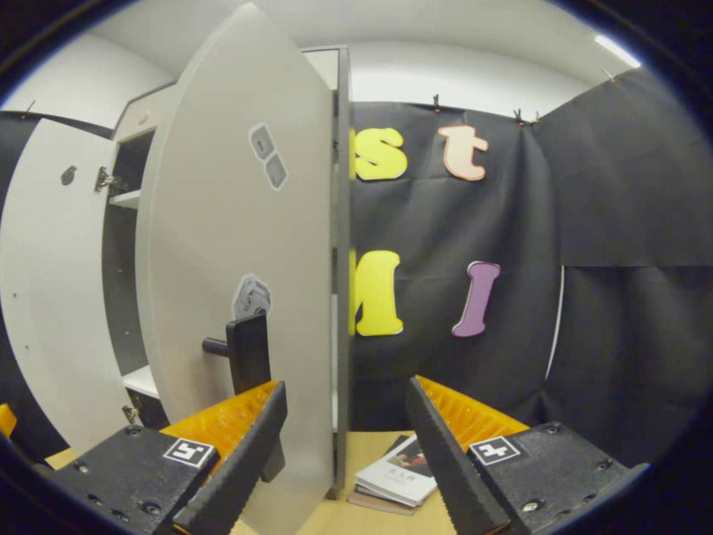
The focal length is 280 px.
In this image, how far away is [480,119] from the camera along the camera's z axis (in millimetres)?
877

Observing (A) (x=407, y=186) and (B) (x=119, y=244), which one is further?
(A) (x=407, y=186)

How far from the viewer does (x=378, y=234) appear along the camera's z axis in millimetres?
897

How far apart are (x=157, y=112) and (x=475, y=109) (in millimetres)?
1141

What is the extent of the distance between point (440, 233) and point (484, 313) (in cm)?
35.9

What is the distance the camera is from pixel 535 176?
849mm

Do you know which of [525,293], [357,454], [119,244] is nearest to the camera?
[119,244]

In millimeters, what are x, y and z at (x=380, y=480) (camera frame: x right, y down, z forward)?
(66, 545, 421)

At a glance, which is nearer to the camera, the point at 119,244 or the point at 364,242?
the point at 119,244

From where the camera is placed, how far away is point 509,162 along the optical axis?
0.86 metres

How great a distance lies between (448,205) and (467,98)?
62.7 centimetres

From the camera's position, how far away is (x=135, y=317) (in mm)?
457

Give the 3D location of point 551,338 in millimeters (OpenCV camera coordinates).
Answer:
(795, 309, 834)

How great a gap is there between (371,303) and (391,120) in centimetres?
79.5

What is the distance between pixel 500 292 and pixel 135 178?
3.804ft

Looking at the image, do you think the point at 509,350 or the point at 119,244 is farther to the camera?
the point at 509,350

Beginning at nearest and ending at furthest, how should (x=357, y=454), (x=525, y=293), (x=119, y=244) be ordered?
(x=119, y=244) < (x=357, y=454) < (x=525, y=293)

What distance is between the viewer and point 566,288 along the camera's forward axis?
79.6 centimetres

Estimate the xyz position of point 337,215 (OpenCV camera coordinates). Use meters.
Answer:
(-0.023, -0.073, 0.328)

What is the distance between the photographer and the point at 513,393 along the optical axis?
0.85 meters

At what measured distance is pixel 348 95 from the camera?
328mm

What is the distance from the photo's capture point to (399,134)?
90.0 centimetres

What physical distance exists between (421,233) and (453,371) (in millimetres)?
579
